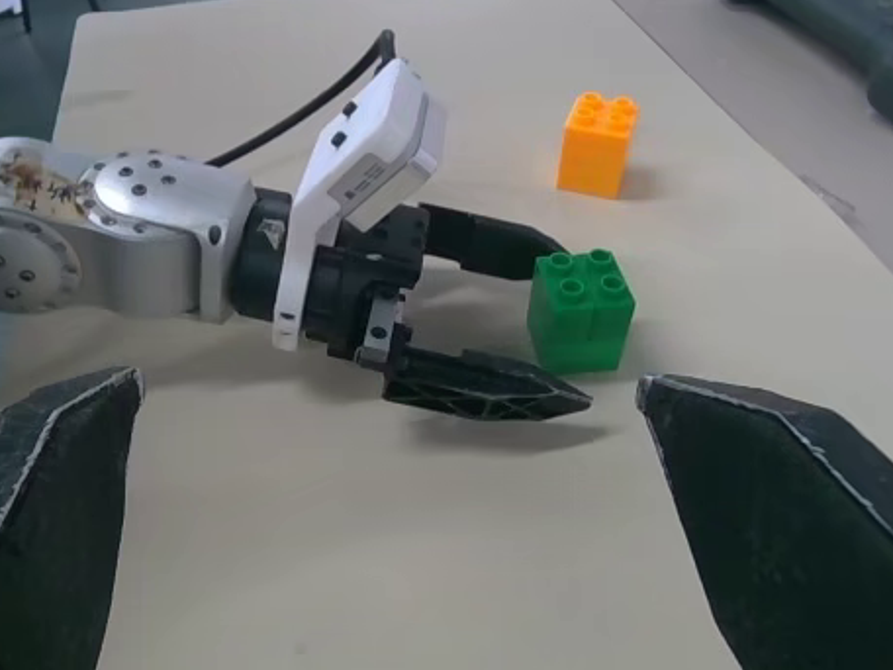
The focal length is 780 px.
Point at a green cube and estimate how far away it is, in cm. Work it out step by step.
Pixel: (580, 314)
Opposite edges: (577, 254), (585, 370)
Span in pixels = √((585 − 577)² + (370 − 254)²) = 116 px
Actual span ≈ 4.4 cm
Depth = focal length × actual span ÷ span in pixels = 780 × 4.4 ÷ 116 = 29.6 cm
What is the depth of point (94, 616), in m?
0.080
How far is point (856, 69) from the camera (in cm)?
46.1
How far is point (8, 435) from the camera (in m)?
0.074
